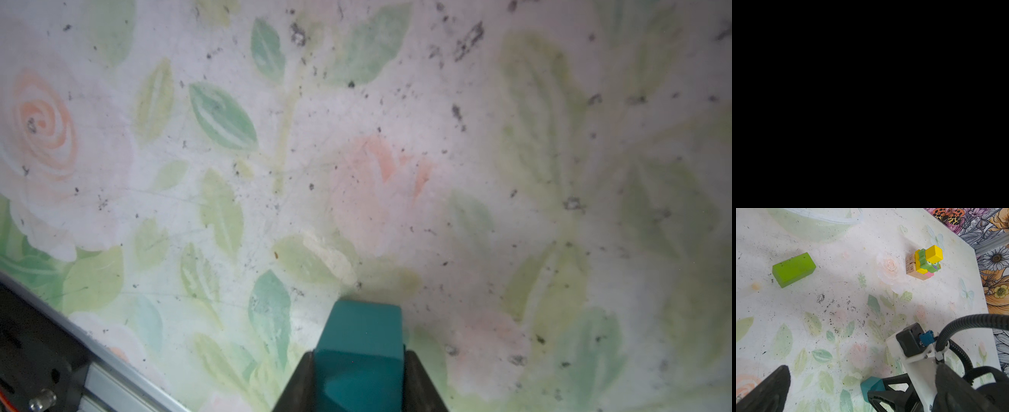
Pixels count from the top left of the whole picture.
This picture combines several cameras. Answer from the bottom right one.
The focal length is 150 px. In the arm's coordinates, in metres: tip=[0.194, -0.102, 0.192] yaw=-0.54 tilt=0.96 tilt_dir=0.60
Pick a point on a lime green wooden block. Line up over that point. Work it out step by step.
Lime green wooden block: pixel (793, 269)
Spot straight below the gripper: (802, 361)
Error right in the picture ~ -0.038 m
Error up in the picture ~ 0.130 m
Picture right, in the arm's axes = (cos(yaw), sin(yaw)) = (cos(-0.54), sin(-0.54)) = (0.858, -0.514)
Picture up, in the arm's axes = (-sin(yaw), cos(yaw)) = (0.514, 0.858)
Move = error right * picture right + error up * picture up = -0.038 * (0.858, -0.514) + 0.130 * (0.514, 0.858) = (0.034, 0.131) m
New position = tip + move = (0.194, -0.102) + (0.034, 0.131) = (0.228, 0.029) m
Length of the move = sqrt(0.034**2 + 0.131**2) = 0.135 m
Lined up already (within 0.02 m)? 0.135 >= 0.02, so no
